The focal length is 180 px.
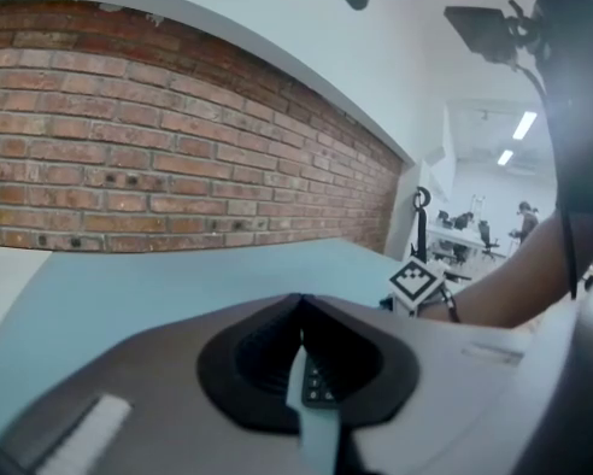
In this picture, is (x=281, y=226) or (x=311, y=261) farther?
(x=281, y=226)

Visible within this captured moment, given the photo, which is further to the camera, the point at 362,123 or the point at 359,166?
the point at 359,166

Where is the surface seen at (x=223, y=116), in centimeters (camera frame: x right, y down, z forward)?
(-22.5, -36.1, 45.8)

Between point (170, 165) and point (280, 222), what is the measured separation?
447mm

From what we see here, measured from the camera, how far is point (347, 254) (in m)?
0.807

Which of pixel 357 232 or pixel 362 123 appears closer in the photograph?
pixel 362 123

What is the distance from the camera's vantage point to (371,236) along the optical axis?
1.404 m

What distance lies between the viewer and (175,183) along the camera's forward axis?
44.8 cm

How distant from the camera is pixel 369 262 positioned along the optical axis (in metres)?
0.763

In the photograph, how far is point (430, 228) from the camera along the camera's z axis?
237.7cm

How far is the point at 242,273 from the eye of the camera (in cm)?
51.5

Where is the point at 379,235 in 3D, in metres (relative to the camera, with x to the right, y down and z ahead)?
(0.713, -0.003, 1.511)

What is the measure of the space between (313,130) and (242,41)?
446 millimetres

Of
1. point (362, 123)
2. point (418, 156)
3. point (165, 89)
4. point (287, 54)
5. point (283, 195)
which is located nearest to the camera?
point (165, 89)

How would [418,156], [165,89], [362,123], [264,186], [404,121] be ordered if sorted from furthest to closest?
[418,156], [404,121], [362,123], [264,186], [165,89]

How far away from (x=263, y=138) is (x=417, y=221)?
4.989 ft

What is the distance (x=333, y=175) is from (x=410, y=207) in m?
1.047

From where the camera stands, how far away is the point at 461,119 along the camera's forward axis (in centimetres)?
246.2

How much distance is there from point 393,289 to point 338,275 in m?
0.379

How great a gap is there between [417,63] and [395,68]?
2.138 ft

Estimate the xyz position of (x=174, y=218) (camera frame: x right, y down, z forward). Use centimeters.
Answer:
(-35.8, -4.5, 47.8)

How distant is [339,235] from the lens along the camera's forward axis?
1.070m

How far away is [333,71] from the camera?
0.493 metres
